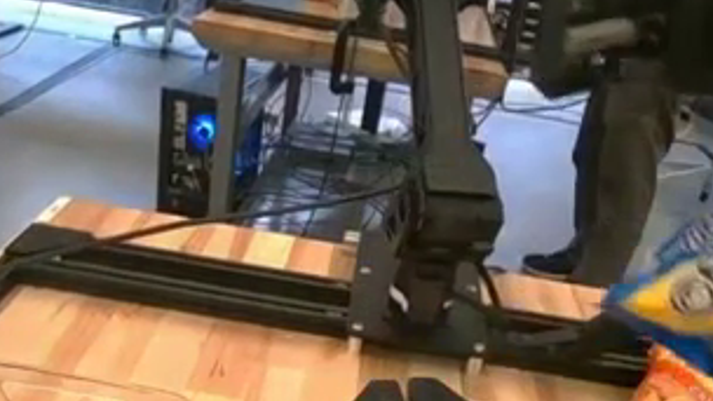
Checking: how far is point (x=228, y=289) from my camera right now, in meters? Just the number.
0.700

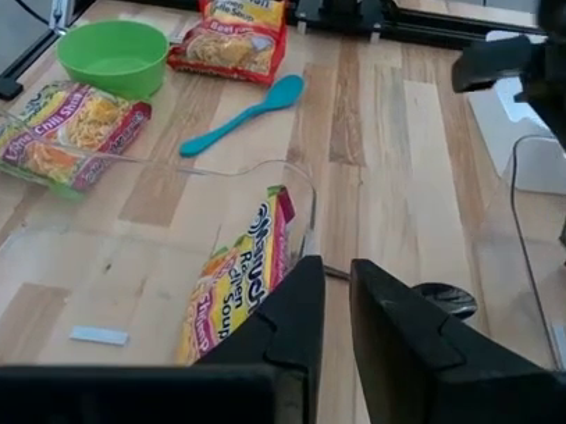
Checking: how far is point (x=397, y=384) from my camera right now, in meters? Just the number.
0.071

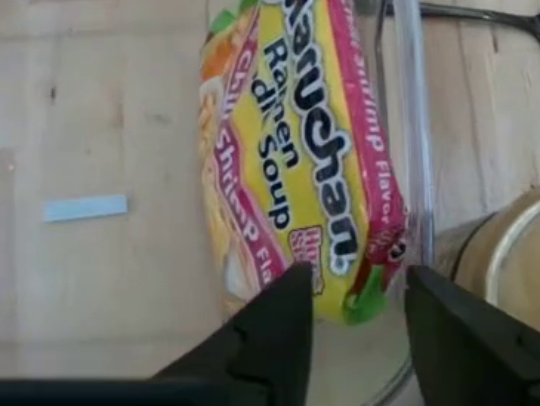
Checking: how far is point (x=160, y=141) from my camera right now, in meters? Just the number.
0.233

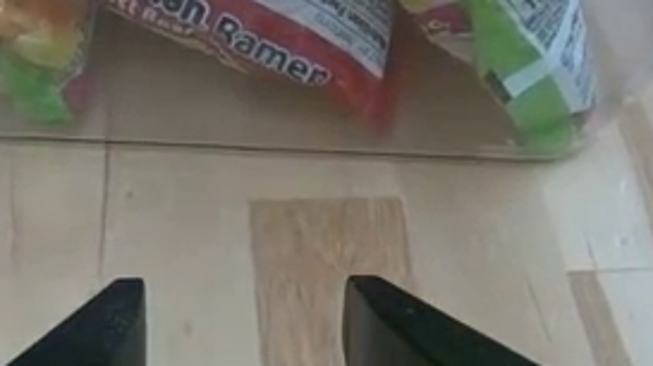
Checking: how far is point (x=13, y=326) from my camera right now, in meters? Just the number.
0.201

